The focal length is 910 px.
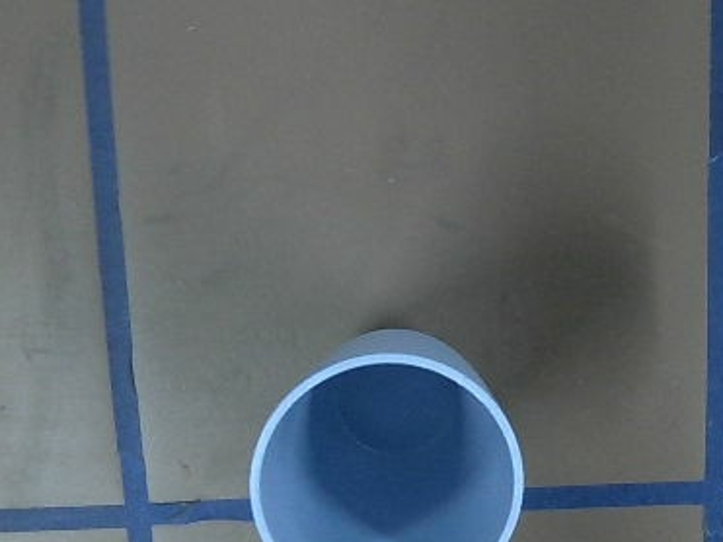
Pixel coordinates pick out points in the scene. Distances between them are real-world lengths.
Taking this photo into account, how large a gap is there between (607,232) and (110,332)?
19.8 centimetres

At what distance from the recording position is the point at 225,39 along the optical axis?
34.9 cm

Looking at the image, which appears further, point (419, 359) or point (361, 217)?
point (361, 217)

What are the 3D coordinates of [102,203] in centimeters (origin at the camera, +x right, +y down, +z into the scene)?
(-9.8, -2.5, 35.8)

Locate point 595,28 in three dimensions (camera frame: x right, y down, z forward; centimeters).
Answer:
(8.8, -9.1, 34.0)

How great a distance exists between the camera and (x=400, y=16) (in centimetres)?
34.4

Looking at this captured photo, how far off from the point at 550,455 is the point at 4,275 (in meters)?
0.225

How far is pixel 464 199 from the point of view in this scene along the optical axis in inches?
13.76

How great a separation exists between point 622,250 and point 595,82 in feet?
0.212

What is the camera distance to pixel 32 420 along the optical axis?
0.369 m

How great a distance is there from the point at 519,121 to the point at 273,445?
157 mm

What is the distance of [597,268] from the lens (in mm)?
349

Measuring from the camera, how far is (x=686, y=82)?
0.340 m

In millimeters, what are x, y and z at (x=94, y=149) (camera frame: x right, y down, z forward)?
(-100, -46, 356)

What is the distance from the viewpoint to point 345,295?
356mm

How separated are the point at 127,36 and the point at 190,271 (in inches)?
3.54

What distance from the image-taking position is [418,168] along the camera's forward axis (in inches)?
13.76

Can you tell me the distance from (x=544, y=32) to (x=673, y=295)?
0.370ft

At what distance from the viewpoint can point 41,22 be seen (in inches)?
13.88

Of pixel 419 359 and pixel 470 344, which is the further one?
pixel 470 344

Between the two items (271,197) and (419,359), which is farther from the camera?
(271,197)
